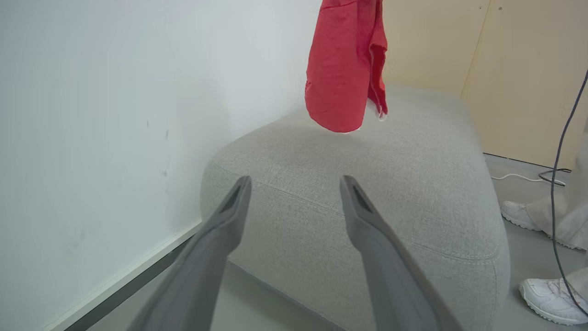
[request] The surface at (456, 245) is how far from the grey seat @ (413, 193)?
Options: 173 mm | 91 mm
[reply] 91 mm
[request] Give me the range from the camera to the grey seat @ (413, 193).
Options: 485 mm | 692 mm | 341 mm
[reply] 341 mm
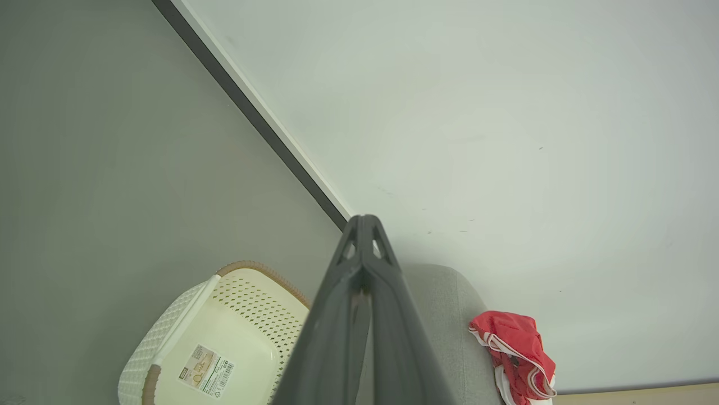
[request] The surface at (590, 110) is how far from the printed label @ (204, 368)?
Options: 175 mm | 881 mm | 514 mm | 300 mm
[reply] 881 mm
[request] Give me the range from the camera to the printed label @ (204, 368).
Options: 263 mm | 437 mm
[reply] 437 mm
